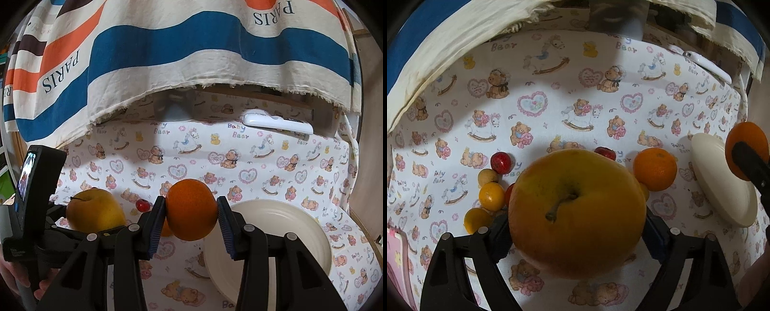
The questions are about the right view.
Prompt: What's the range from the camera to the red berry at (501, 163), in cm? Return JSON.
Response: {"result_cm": 14.7}

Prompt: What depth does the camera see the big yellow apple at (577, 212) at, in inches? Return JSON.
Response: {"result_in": 2.5}

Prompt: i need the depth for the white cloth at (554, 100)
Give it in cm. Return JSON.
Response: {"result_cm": 16.3}

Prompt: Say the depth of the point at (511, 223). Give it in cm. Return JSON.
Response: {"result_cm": 7.0}

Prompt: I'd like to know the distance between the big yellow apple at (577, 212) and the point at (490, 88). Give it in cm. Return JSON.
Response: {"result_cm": 15.8}

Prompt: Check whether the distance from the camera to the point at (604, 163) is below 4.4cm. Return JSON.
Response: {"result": false}

